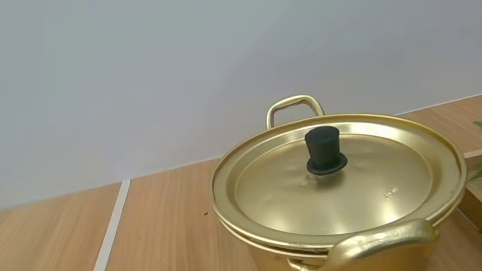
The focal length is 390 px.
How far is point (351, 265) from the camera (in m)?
0.185
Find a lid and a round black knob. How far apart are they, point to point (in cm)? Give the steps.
Lid: at (290, 191), depth ≈ 25.9 cm
Round black knob: at (327, 159), depth ≈ 25.8 cm
Difference across the image ≈ 3.3 cm
Depth difference = 25.9 - 25.8 = 0.1 cm
Distance = √(difference across the image² + depth difference²) = √(3.3² + 0.1²) = 3.3 cm
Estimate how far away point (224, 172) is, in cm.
30.7
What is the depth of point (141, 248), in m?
0.374
